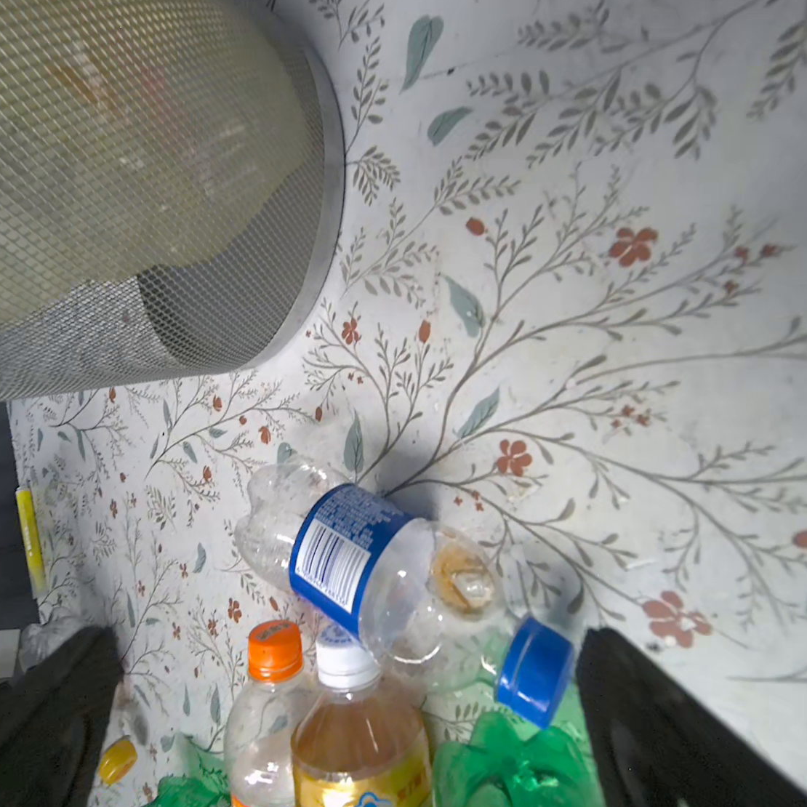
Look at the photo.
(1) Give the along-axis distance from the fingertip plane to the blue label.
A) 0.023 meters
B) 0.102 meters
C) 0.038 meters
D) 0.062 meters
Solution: B) 0.102 meters
